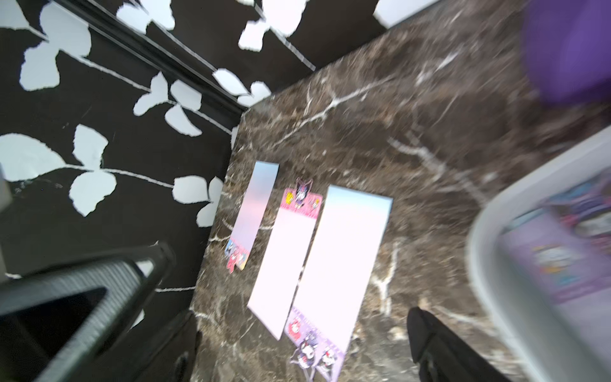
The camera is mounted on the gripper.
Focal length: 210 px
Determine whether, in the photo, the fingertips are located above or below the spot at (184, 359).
In the photo, the fingertips are above the spot at (184, 359).
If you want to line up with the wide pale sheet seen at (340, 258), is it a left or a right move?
The answer is right.
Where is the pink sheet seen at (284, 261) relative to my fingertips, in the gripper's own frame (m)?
In the end effector's own frame, reaching the pink sheet seen at (284, 261) takes a move of 0.031 m to the left, 0.154 m down and 0.202 m forward.
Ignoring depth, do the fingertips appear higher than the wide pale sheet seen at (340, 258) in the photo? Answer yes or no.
No.
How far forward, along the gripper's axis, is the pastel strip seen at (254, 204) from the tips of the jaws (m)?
0.334 m ahead.
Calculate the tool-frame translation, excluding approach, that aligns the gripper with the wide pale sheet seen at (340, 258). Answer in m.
The in-plane displacement from the gripper axis to the wide pale sheet seen at (340, 258) amounts to 0.047 m to the right and 0.102 m down.
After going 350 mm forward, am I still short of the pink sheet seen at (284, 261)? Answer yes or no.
no
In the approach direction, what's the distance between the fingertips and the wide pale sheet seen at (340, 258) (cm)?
Approx. 15.1 cm.
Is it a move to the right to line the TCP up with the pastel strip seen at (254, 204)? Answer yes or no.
no
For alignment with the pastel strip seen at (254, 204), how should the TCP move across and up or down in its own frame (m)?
The in-plane displacement from the gripper axis to the pastel strip seen at (254, 204) amounts to 0.104 m to the left and 0.130 m down.
